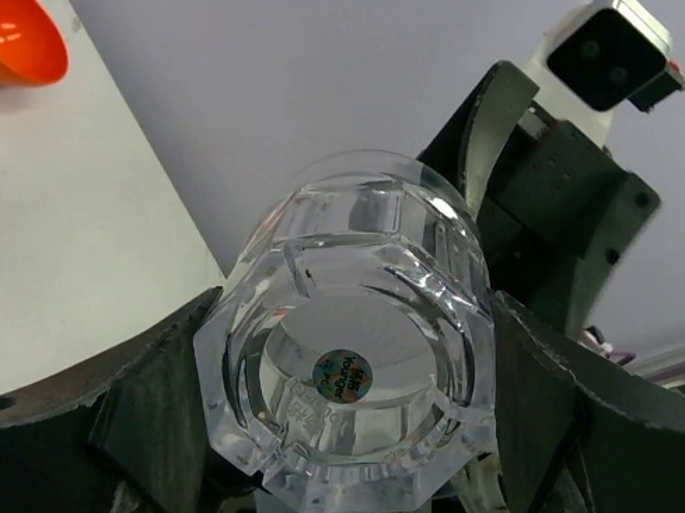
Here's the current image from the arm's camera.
depth check: the surface at (79, 439) beyond the surface at (684, 107)? Yes or no?
no

Compute the norm of the vector from the surface at (534, 307) to the surface at (199, 184). Measure in centimetres. No need to be exact. Say it as you would aloud.
sixty-five centimetres

How far does the surface at (199, 184) lie from the point of view of this shot (centimetres)? No need to be exact. Say it as you would aloud.
eighty centimetres

Which object lies further away from the lens, the surface at (615, 452) or the surface at (534, 307)?
the surface at (534, 307)

how about the surface at (170, 209), is it farther than 42 centimetres from the camera
Yes or no?
yes

Compute the norm of the vector from the surface at (170, 209) to the surface at (38, 159). Measure in centimetres. No need to be exact. Say it as you would aloud.
nineteen centimetres

